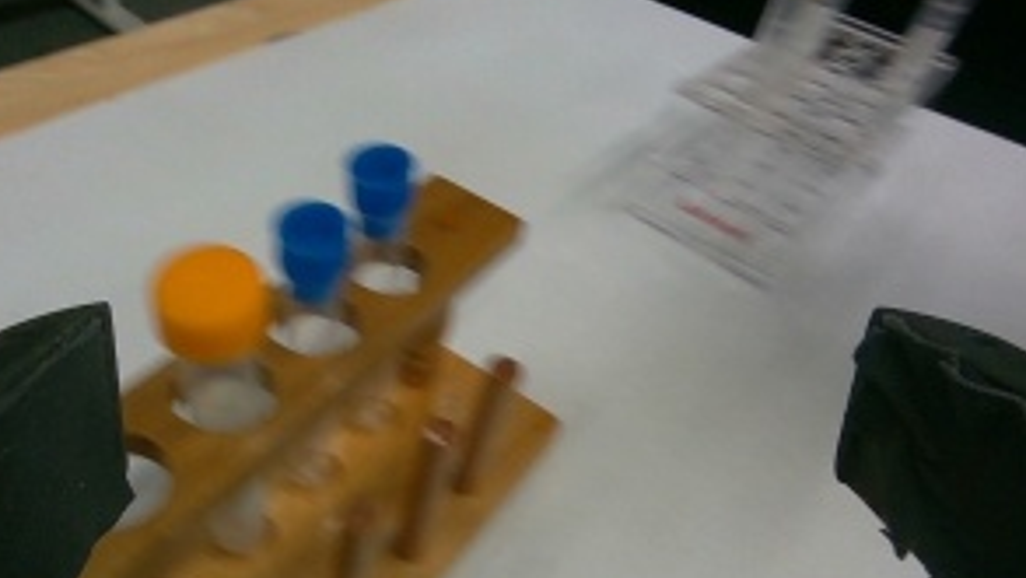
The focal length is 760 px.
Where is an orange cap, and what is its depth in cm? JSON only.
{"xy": [208, 296], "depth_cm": 13.6}
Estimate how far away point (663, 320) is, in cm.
33.2
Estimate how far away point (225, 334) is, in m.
0.137
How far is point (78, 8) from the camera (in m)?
1.762
